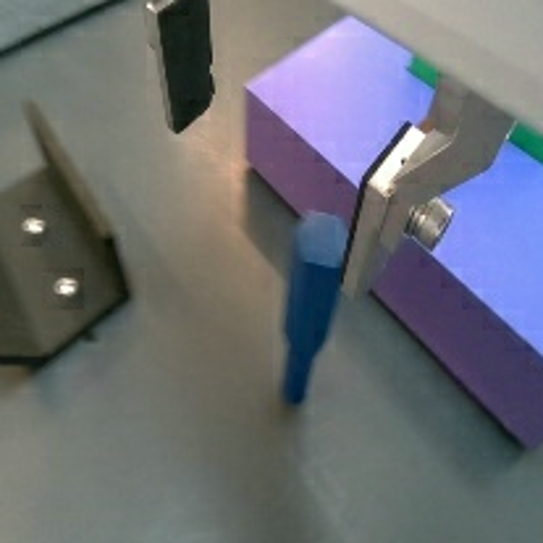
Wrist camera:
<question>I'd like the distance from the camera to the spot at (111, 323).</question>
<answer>25 cm.</answer>
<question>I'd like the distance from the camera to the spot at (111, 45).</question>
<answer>39 cm.</answer>
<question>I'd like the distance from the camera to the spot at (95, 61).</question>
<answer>38 cm.</answer>
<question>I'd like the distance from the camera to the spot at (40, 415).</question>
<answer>22 cm.</answer>
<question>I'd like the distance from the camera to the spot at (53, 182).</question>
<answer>29 cm.</answer>
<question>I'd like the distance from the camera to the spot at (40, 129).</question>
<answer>26 cm.</answer>
